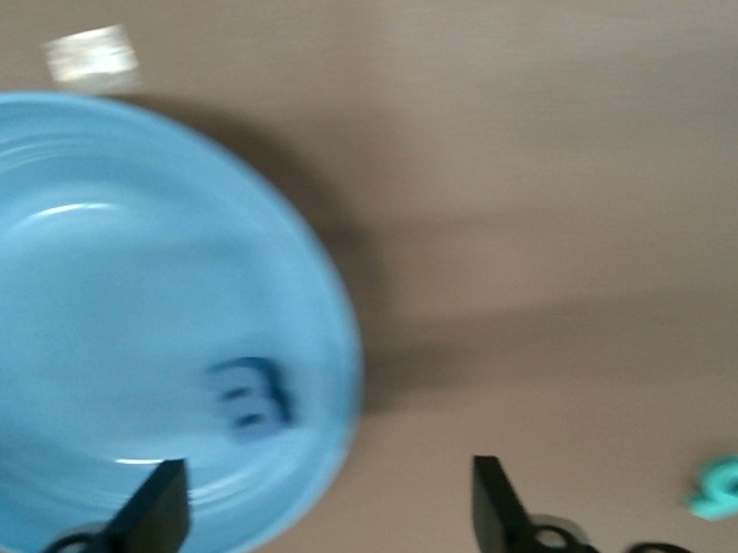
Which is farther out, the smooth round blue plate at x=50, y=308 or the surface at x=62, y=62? The smooth round blue plate at x=50, y=308.
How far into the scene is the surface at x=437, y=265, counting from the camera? Roughly 8 inches.
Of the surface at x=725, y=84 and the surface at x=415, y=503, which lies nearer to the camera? The surface at x=725, y=84.
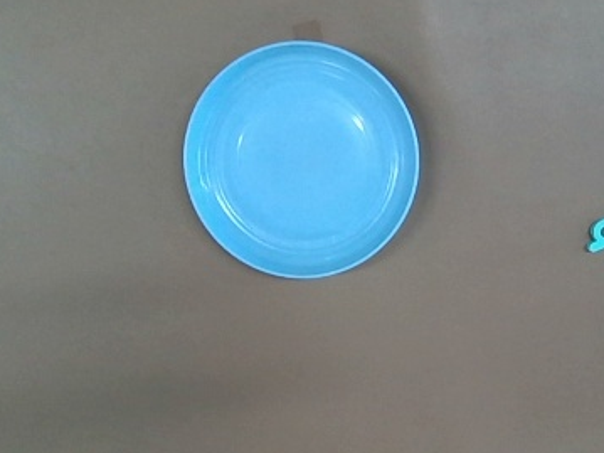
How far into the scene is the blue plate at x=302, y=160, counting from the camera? Roughly 23 inches.
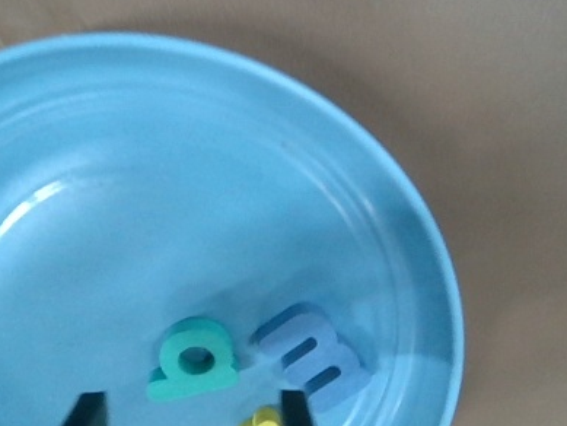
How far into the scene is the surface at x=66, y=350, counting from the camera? Roughly 7 inches.
